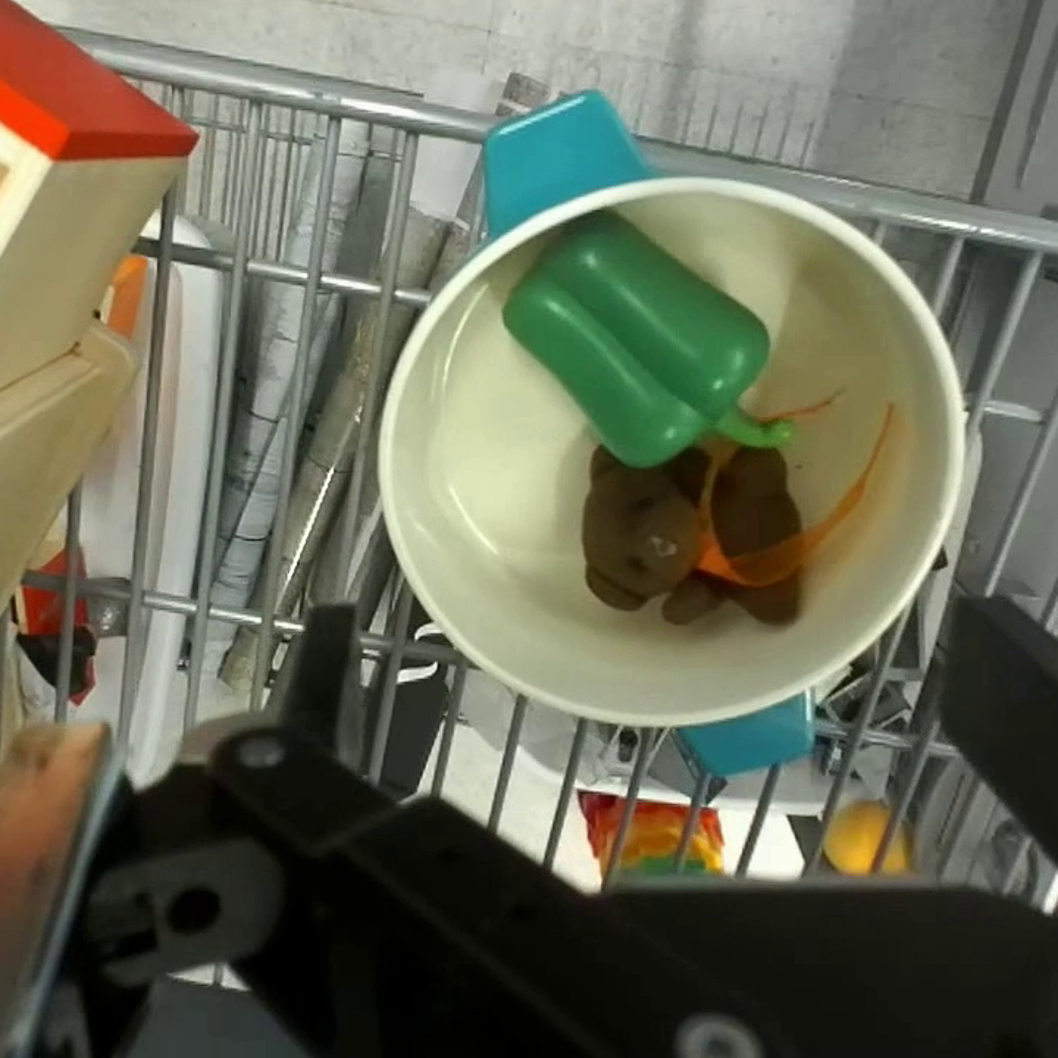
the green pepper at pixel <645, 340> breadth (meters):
0.04
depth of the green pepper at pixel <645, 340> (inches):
9
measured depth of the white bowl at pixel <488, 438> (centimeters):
26
